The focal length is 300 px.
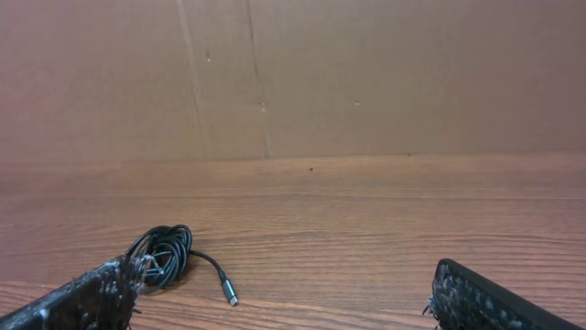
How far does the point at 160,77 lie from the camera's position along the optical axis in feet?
2.07

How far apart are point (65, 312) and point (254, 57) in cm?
57.0

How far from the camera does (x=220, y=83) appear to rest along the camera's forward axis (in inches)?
24.16

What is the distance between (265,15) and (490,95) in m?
0.43

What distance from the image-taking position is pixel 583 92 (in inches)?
19.82

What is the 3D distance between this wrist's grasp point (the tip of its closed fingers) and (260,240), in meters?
0.32

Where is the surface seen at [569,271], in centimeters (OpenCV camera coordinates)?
(28.7, 11.2, 30.4)

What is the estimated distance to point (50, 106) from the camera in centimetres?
71.1

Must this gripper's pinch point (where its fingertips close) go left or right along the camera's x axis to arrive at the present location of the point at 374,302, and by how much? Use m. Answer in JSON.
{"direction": "right", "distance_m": 0.085}

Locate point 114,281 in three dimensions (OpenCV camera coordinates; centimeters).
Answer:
(-4.7, 3.2, 8.0)

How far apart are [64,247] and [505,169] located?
2.363 ft

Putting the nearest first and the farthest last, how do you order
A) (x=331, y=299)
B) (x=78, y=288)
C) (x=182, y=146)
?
(x=78, y=288) → (x=331, y=299) → (x=182, y=146)

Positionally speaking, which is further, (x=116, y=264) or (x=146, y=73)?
(x=146, y=73)

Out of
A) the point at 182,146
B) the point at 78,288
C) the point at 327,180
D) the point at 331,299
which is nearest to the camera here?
the point at 78,288

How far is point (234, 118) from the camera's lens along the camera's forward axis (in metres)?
0.64

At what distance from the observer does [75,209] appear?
21.49 inches

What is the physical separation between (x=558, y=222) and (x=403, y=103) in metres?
0.30

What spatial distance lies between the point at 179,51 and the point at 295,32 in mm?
240

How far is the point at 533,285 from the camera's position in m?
0.29

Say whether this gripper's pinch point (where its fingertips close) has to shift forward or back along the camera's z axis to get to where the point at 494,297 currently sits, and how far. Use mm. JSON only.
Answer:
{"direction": "back", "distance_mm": 26}

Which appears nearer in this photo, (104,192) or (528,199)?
(528,199)

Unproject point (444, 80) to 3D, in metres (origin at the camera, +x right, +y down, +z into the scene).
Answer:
(0.280, -0.151, 0.535)

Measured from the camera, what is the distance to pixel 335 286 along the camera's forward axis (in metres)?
0.32

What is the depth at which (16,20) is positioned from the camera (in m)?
0.64

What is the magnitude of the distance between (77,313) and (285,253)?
32.4 cm

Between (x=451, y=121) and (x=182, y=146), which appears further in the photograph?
(x=182, y=146)

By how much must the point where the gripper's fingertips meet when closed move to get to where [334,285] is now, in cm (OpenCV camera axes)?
(4.8, 9.7, 22.6)
